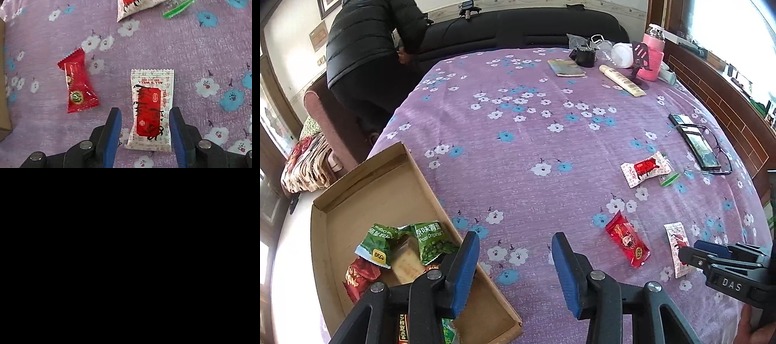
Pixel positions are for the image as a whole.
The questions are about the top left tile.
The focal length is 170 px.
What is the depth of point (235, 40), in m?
0.148
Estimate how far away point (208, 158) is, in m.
0.065
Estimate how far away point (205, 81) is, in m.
0.142
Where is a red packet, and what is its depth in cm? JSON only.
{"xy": [77, 82], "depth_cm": 15.8}
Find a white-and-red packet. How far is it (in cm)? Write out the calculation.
Position in the image: (150, 110)
Opposite edges: (148, 150), (151, 69)
Span in the image = sqrt((151 - 148)^2 + (150 - 69)^2) = 81 px
Actual span: about 6.8 cm
Distance from the camera = focal length * actual span / span in the image = 170 * 6.8 / 81 = 14.3 cm
